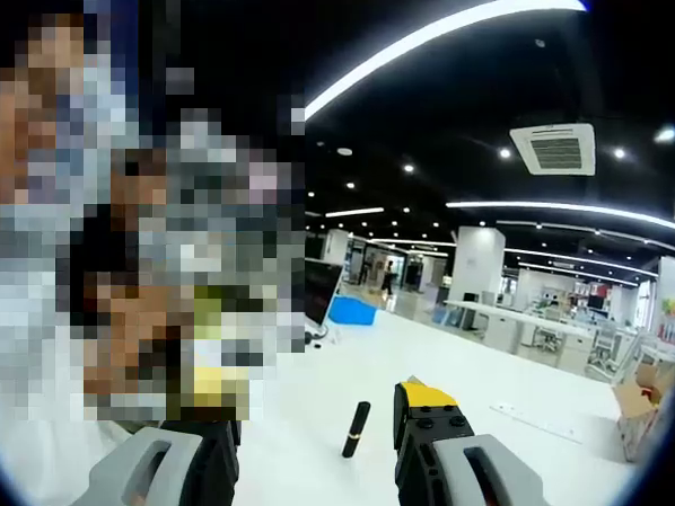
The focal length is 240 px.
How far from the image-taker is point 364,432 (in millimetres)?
315

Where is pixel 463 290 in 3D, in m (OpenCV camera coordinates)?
(3.004, 0.833, 5.061)

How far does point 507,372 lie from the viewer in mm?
603

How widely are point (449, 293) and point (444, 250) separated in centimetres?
105.5

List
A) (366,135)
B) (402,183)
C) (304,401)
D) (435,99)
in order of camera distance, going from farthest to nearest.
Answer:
(402,183) → (366,135) → (435,99) → (304,401)

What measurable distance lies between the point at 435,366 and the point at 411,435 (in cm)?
72.4

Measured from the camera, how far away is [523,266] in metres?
5.177

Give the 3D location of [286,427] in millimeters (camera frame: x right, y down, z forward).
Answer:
(-78, 276, 297)

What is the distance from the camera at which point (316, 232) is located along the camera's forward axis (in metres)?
5.373

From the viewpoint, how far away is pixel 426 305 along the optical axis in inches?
207.25

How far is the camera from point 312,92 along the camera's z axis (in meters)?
2.133

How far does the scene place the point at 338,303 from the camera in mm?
1080

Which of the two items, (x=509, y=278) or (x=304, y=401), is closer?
(x=304, y=401)

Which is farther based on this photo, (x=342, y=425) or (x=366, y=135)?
(x=366, y=135)

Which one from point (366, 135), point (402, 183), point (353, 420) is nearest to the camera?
point (353, 420)

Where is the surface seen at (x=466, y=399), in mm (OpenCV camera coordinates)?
(324, 348, 438)

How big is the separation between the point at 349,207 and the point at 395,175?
1613mm

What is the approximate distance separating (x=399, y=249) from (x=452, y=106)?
11.977ft

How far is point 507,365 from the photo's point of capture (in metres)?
0.668

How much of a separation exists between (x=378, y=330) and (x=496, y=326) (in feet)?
8.420

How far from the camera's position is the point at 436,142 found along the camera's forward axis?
2689mm

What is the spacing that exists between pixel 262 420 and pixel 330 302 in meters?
0.501

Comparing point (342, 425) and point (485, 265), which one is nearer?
point (342, 425)
